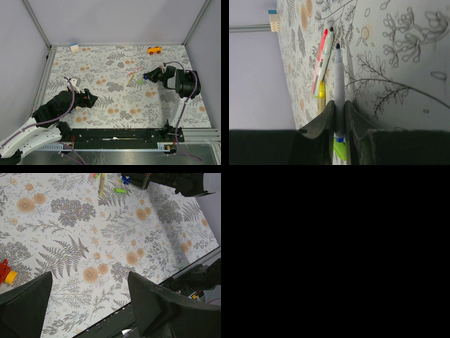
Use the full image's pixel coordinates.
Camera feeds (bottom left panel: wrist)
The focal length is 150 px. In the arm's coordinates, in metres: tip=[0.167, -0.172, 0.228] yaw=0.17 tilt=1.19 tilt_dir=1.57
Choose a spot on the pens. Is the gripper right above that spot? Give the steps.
Pens: at (102, 183)
Going straight down, the gripper lands at: (54, 289)
Gap right in the picture ≈ 0.121 m
Gap up in the picture ≈ 0.333 m
Picture right, in the arm's axes = (cos(yaw), sin(yaw)) = (cos(0.17), sin(0.17)) = (0.986, 0.169)
Picture up, in the arm's axes = (-sin(yaw), cos(yaw)) = (-0.169, 0.986)
Move = gap right × picture right + gap up × picture up = 0.121 × (0.986, 0.169) + 0.333 × (-0.169, 0.986) = (0.063, 0.349) m
Goal = tip + move = (0.167, -0.172) + (0.063, 0.349) = (0.230, 0.177) m
Length of the move = √(0.063² + 0.349²) = 0.355 m
Lined up (within 0.02 m)? 0.355 ≥ 0.02, so no
